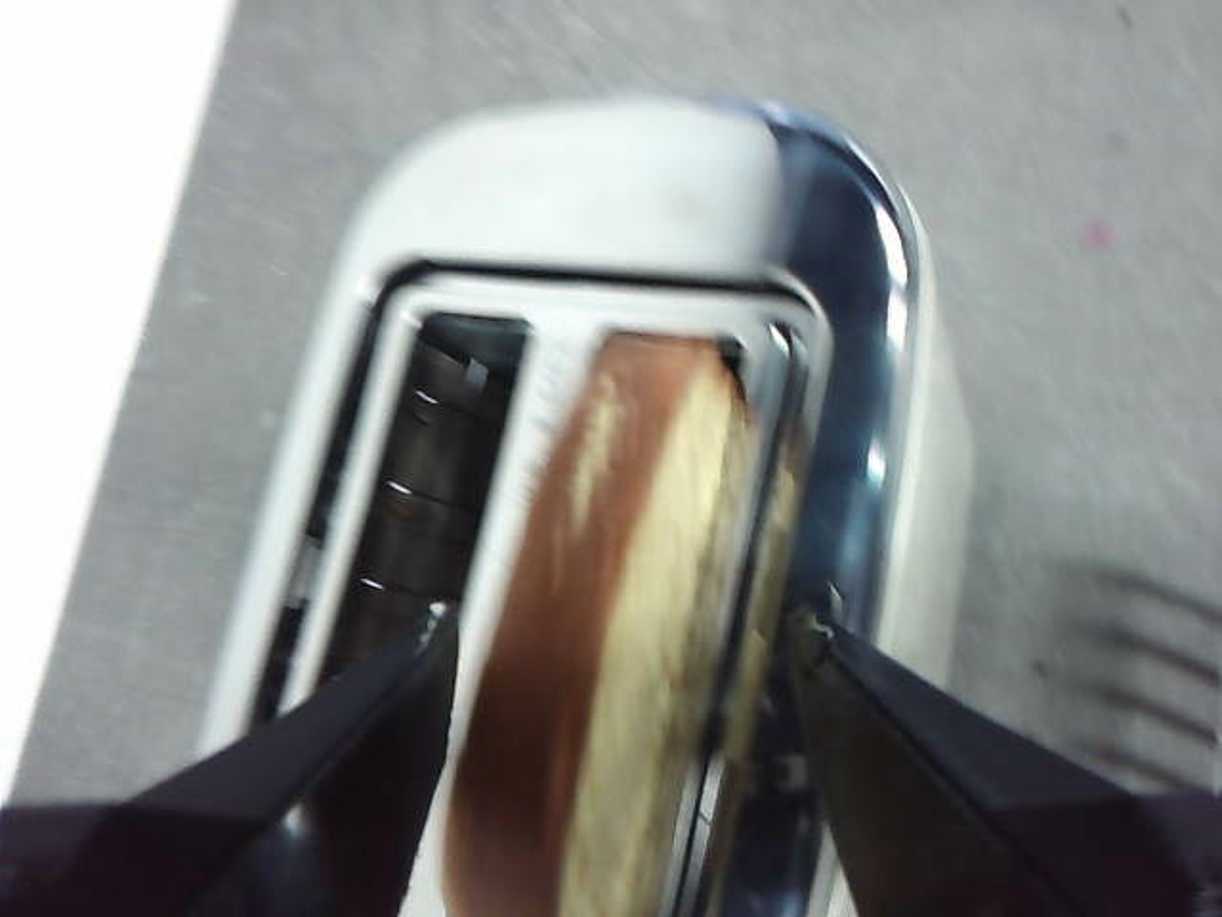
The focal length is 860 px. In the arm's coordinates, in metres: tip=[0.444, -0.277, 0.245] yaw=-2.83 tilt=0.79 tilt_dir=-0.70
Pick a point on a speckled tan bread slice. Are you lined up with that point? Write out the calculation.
Speckled tan bread slice: at (611, 633)
Spot straight below the gripper: (729, 652)
Offset right in the image ≈ -0.021 m
Offset up in the image ≈ 0.005 m
Image right, in the arm's axes = (cos(yaw), sin(yaw)) = (cos(-2.83), sin(-2.83)) = (-0.952, -0.307)
Image up, in the arm's axes = (-sin(yaw), cos(yaw)) = (0.307, -0.952)
Move = offset right * image right + offset up * image up = -0.021 * (-0.952, -0.307) + 0.005 * (0.307, -0.952) = (0.022, 0.002) m
Goal = tip + move = (0.444, -0.277) + (0.022, 0.002) = (0.466, -0.275) m
Distance to move = sqrt(0.022^2 + 0.002^2) = 0.022 m
Lined up (within 0.02 m)? 0.022 >= 0.02, so no
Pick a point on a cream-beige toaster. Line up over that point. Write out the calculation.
Cream-beige toaster: at (575, 191)
Spot straight below the gripper: (729, 652)
Offset right in the image ≈ -0.032 m
Offset up in the image ≈ 0.110 m
Image right, in the arm's axes = (cos(yaw), sin(yaw)) = (cos(-2.83), sin(-2.83)) = (-0.952, -0.307)
Image up, in the arm's axes = (-sin(yaw), cos(yaw)) = (0.307, -0.952)
Move = offset right * image right + offset up * image up = -0.032 * (-0.952, -0.307) + 0.110 * (0.307, -0.952) = (0.064, -0.095) m
Goal = tip + move = (0.444, -0.277) + (0.064, -0.095) = (0.508, -0.372) m
Distance to move = sqrt(0.064^2 + (-0.095)^2) = 0.115 m
Lined up before moving (within 0.02 m)? 0.115 >= 0.02, so no
